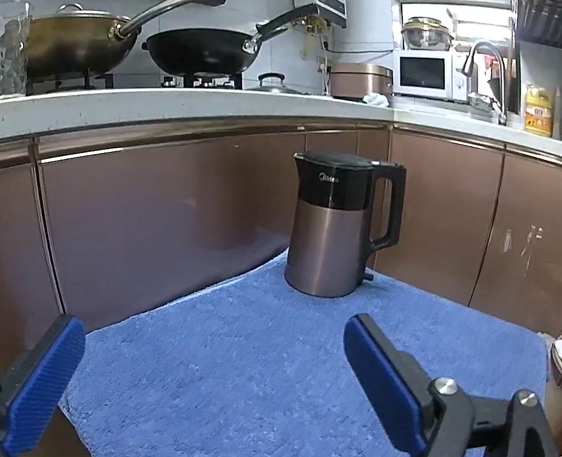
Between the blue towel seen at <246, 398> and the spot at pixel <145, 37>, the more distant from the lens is the spot at pixel <145, 37>.
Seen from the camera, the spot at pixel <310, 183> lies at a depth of 56.0 cm.
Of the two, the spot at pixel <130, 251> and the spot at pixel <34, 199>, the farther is the spot at pixel <130, 251>.
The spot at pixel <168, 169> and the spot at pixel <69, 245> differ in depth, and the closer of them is the spot at pixel <69, 245>.
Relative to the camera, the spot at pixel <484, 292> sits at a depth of 109.8 cm.
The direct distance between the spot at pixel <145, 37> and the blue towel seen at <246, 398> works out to 106.7 cm.
